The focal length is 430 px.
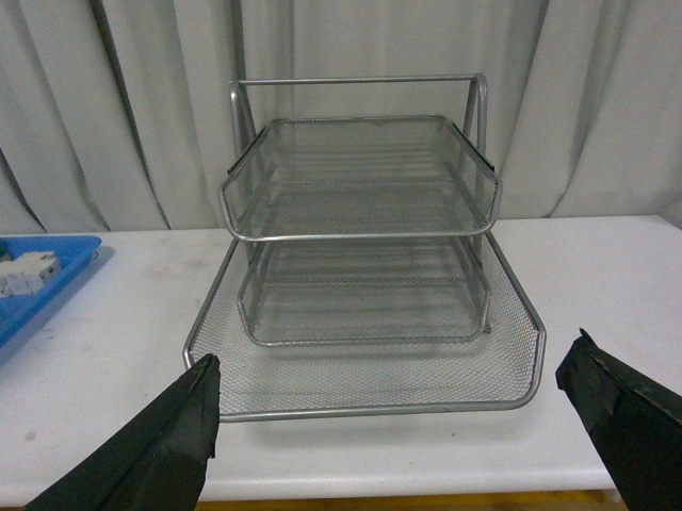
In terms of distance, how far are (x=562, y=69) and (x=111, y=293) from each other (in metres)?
0.711

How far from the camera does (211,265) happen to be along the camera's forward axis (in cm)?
64.3

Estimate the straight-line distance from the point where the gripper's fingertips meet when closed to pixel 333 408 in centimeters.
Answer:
20.7

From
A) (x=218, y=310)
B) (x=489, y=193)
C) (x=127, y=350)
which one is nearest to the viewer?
(x=218, y=310)

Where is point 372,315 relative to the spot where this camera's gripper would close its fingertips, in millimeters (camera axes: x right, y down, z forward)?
(31, 46, 430)

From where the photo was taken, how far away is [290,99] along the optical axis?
24.91 inches

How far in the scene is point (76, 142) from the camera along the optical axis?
644mm

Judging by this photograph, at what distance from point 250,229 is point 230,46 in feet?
1.092

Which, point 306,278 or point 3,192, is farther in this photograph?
point 3,192

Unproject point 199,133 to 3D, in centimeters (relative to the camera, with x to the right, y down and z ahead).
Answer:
(-21.1, -19.0, 63.0)

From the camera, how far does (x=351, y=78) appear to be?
598mm

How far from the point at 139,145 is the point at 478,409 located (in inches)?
24.53

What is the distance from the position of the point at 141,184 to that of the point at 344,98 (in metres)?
0.358

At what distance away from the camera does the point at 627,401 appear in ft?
0.262

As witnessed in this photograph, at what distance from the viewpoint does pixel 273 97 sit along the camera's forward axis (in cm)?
62.3

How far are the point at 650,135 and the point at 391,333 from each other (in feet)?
1.693

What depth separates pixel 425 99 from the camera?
0.629 metres

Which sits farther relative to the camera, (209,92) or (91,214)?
(91,214)

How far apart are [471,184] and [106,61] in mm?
529

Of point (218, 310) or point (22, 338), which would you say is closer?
point (218, 310)

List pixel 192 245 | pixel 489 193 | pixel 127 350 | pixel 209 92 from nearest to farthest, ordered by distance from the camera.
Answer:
pixel 489 193 → pixel 127 350 → pixel 209 92 → pixel 192 245

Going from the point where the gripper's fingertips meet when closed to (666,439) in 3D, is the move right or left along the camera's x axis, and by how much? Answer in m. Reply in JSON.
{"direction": "right", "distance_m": 0.048}

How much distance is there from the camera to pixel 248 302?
1.522 ft

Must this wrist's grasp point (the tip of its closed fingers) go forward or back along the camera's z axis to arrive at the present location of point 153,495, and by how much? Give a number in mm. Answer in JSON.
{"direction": "back", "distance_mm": 30}

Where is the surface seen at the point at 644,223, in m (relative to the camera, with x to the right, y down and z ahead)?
(0.516, -0.064, 0.716)

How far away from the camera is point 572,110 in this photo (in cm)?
63.0

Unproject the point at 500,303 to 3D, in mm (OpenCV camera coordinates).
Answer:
(137, 37, 365)
